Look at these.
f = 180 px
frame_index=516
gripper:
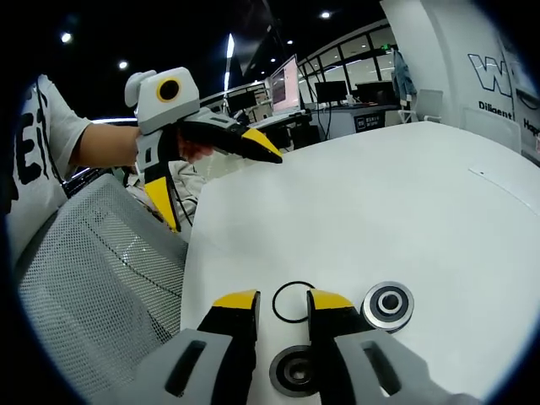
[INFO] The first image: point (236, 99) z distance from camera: 3.00 meters
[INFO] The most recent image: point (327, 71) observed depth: 3.41 meters
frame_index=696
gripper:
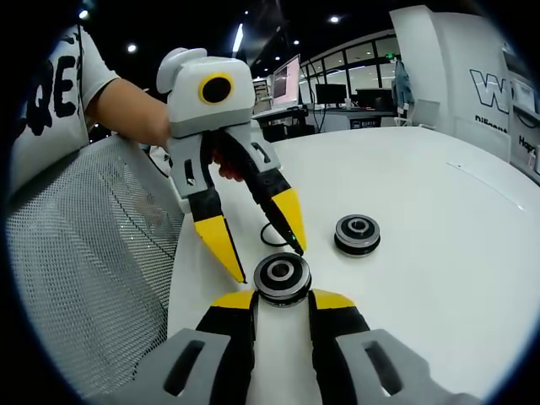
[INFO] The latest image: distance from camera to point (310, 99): 3.89 meters
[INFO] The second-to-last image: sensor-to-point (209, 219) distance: 0.32 meters
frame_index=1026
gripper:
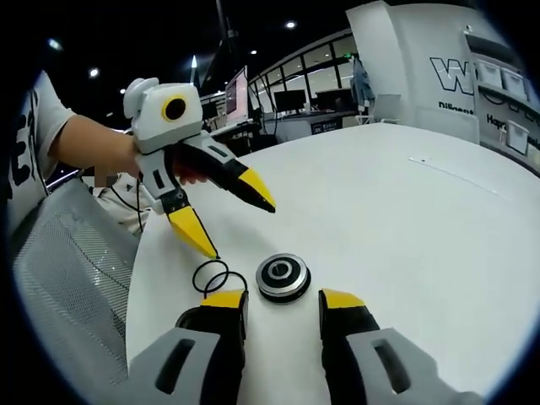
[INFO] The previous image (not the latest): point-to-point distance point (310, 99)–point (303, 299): 4.75 meters
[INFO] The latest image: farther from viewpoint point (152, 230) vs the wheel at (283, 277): point (152, 230)
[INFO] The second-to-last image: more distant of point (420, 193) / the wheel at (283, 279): point (420, 193)
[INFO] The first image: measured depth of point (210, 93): 4.02 meters
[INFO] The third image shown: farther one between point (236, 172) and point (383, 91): point (383, 91)
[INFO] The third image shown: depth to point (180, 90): 0.12 meters
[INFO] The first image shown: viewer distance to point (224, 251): 0.23 meters
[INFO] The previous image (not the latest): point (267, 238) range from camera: 0.19 meters
